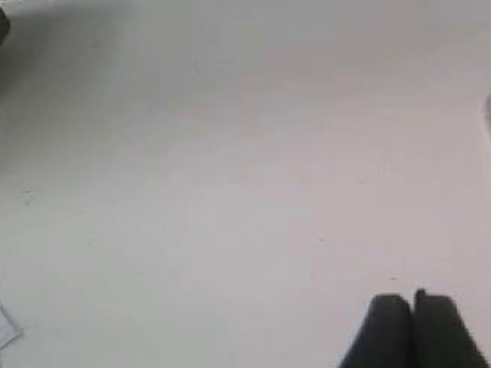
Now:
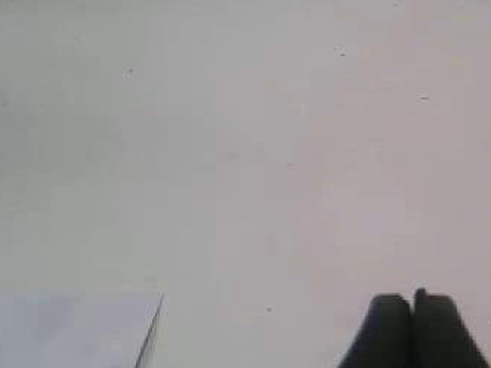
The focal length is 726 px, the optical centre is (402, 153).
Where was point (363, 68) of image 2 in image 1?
[339, 253]
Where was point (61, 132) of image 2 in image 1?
[88, 345]
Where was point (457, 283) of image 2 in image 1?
out of view
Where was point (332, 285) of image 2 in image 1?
out of view
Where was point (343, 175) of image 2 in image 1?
[331, 366]
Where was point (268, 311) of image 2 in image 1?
out of view
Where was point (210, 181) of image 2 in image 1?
out of view
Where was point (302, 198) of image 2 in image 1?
out of view
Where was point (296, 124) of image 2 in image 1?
[287, 318]
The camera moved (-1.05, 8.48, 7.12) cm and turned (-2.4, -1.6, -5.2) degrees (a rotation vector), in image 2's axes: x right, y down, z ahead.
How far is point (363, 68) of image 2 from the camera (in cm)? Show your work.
In image 1: (339, 253)
Lens distortion: small
With the camera's turn undone = (339, 253) rotated by (2.4, 1.6, 5.2) degrees = (352, 217)
Disparity in y = 217 − 68 = 149 px
Pixels from centre = 217 − 153 = 64 px
Depth = (focal length × move down − pixels from centre × move ahead) / disparity = (726 × 8.48 − 64 × 7.12) / 149 = (6156.48 − 455.68) / 149 = 5700.8 / 149 = 38.3 cm
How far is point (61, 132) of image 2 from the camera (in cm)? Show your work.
In image 1: (88, 345)
Lens distortion: small
With the camera's turn undone = (88, 345) rotated by (2.4, 1.6, 5.2) degrees = (100, 283)
Disparity in y = 283 − 132 = 151 px
Pixels from centre = 283 − 153 = 130 px
Depth = (focal length × move down − pixels from centre × move ahead) / disparity = (726 × 8.48 − 130 × 7.12) / 151 = (6156.48 − 925.6) / 151 = 5230.88 / 151 = 34.6 cm
